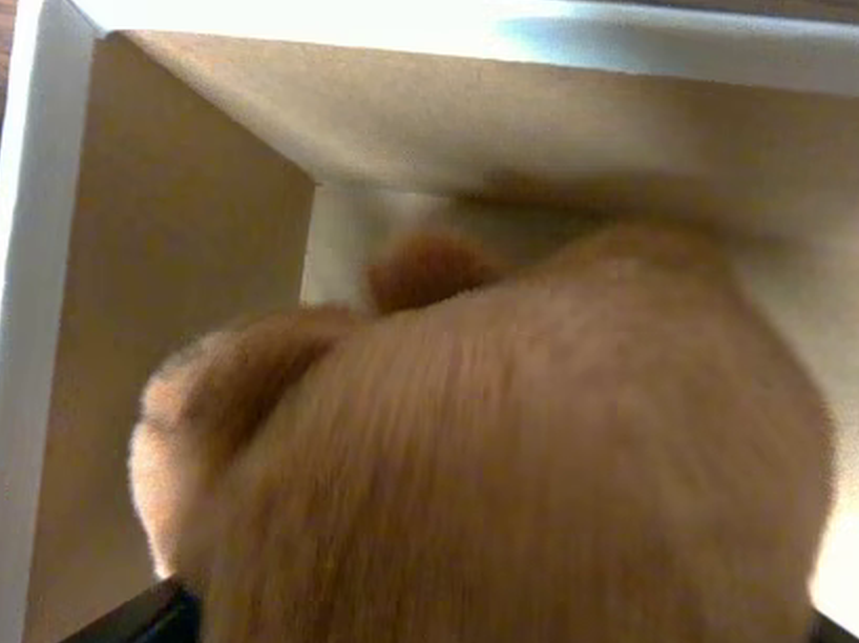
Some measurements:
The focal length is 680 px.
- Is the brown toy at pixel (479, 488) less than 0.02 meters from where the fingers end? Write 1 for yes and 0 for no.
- 0
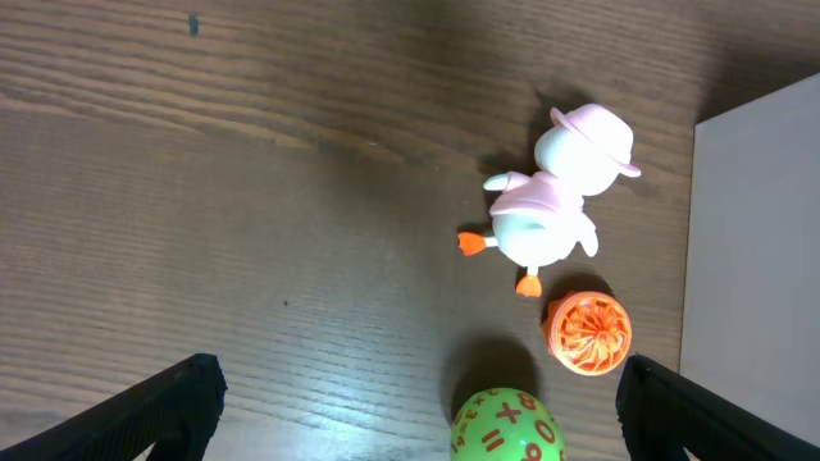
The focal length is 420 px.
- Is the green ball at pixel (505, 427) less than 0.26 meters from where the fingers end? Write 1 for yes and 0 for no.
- 1
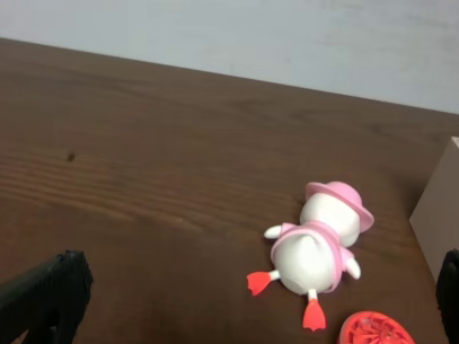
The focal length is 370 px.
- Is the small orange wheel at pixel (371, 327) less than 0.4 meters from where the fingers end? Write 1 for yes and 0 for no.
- 1
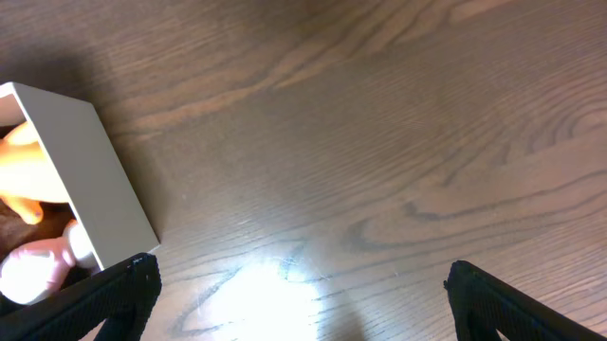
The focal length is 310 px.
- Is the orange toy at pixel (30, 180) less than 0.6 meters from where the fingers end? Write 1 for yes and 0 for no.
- 1
